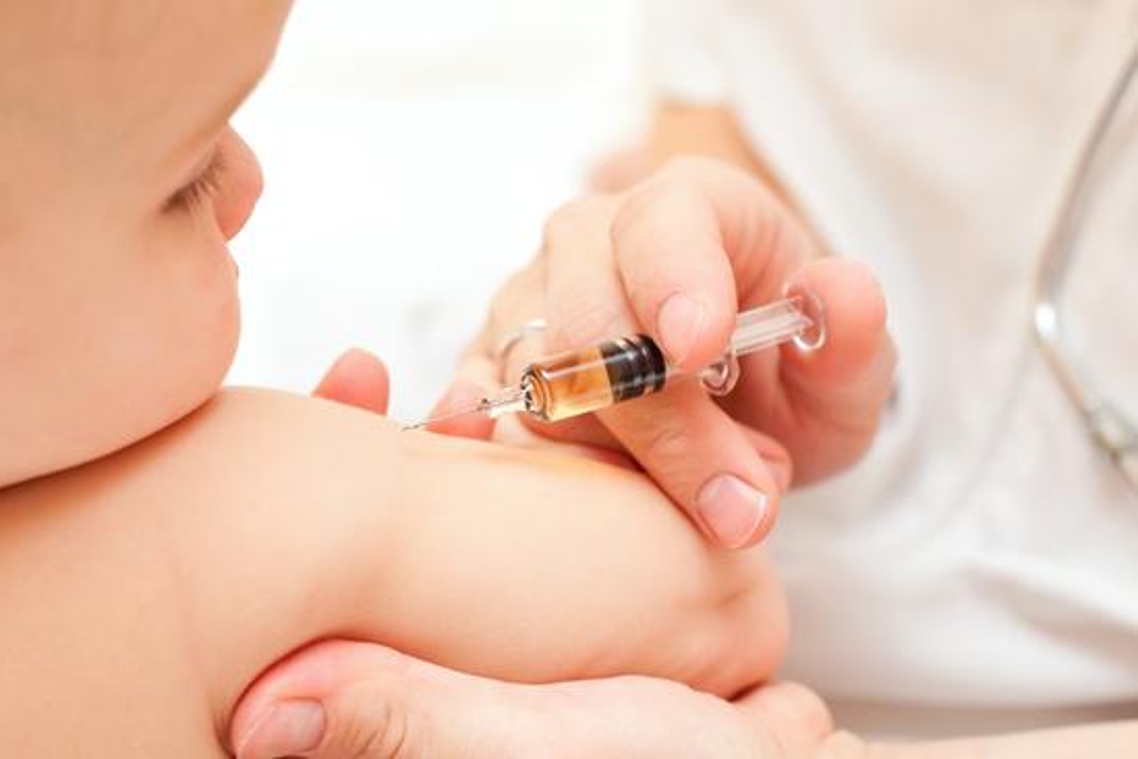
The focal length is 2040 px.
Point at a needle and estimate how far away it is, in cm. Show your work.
Location: (484, 407)
Edge pixels: (405, 428), (525, 397)
Apparent span = sqrt((525 - 405)^2 + (428 - 397)^2) = 124 px
Physical span ≈ 3.1 cm
Distance from the camera = focal length * physical span / apparent span = 2040 * 3.1 / 124 = 51.0 cm
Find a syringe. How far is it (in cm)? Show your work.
Location: (645, 363)
Edge pixels: (413, 426), (823, 318)
Apparent span = sqrt((823 - 413)^2 + (426 - 318)^2) = 424 px
Physical span ≈ 10.4 cm
Distance from the camera = focal length * physical span / apparent span = 2040 * 10.4 / 424 = 50.0 cm
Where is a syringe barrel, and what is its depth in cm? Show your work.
Location: (593, 378)
Edge pixels: (529, 395), (664, 359)
Apparent span = sqrt((664 - 529)^2 + (395 - 359)^2) = 140 px
Physical span ≈ 3.4 cm
Distance from the camera = focal length * physical span / apparent span = 2040 * 3.4 / 140 = 49.5 cm
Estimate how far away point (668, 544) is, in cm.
50.7
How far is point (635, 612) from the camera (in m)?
0.496
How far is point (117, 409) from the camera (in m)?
0.447
